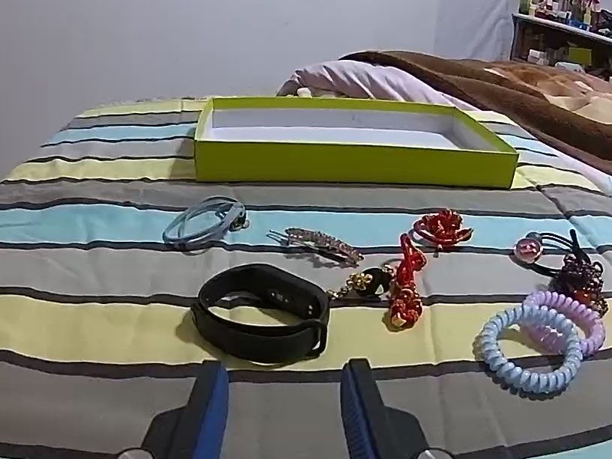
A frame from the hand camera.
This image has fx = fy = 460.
Looking at the black wristband, how wide is it (cm)?
6 centimeters.
Checking: how far is the black wristband from my camera right now (cm)?
24 centimeters.
